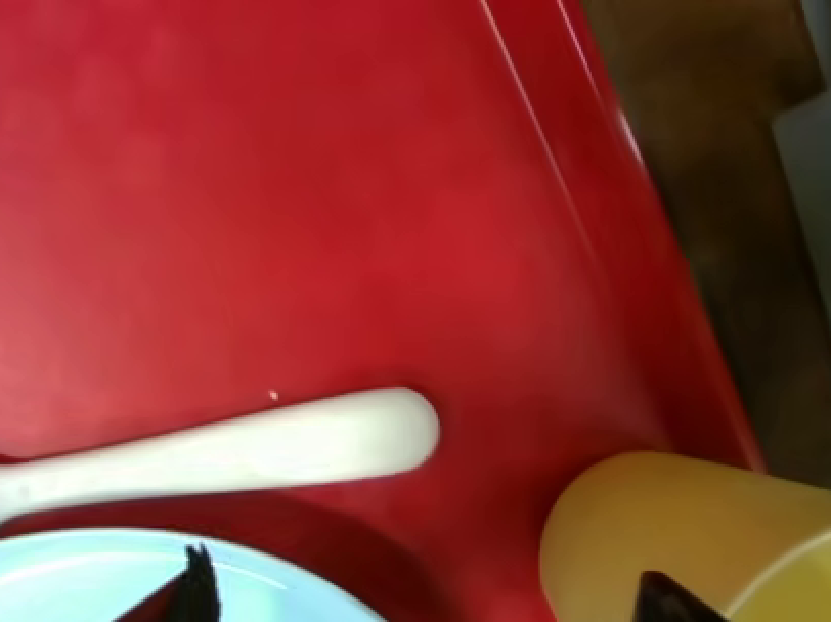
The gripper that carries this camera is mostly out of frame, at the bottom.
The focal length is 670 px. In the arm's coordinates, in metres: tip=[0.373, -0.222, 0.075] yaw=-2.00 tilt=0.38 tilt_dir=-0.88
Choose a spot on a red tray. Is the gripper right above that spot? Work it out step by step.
Red tray: at (152, 213)
Going straight down, the gripper lands at: (374, 472)
Gap right in the picture ≈ -0.052 m
Gap up in the picture ≈ 0.062 m
Picture right, in the arm's axes = (cos(yaw), sin(yaw)) = (cos(-2.00), sin(-2.00)) = (-0.416, -0.909)
Picture up, in the arm's axes = (-sin(yaw), cos(yaw)) = (0.909, -0.416)
Move = gap right * picture right + gap up * picture up = -0.052 * (-0.416, -0.909) + 0.062 * (0.909, -0.416) = (0.078, 0.021) m
New position = tip + move = (0.373, -0.222) + (0.078, 0.021) = (0.451, -0.201) m
Distance to move = sqrt(0.078^2 + 0.021^2) = 0.081 m
Lined up (within 0.02 m)? 0.081 >= 0.02, so no
